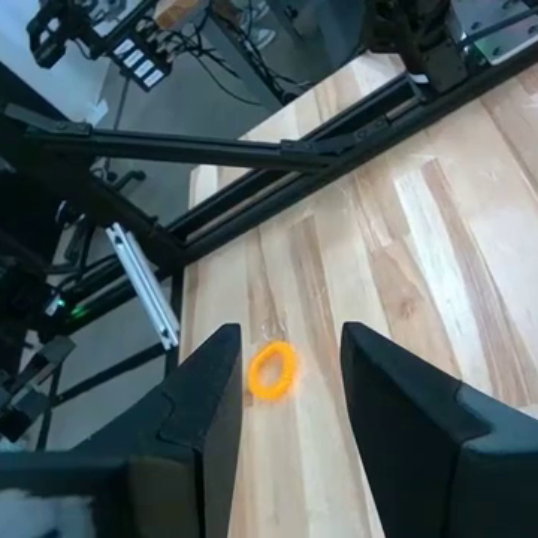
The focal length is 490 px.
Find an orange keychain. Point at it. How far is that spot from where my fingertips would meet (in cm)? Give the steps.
Where the fingertips would meet: at (301, 348), depth: about 10.9 cm
Orange keychain: at (278, 348), depth: about 43.8 cm
Forward = object depth - fingertip depth = 43.8 - 10.9 = 32.9 cm
Right of the fingertips: about 1.1 cm
Down from the fingertips: about 5.7 cm
Straight-line distance = sqrt(forward^2 + right^2 + down^2) = sqrt(32.9^2 + 1.1^2 + 5.7^2) = 33.4 cm
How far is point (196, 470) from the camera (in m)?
0.058
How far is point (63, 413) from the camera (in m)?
2.216
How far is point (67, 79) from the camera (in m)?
3.584
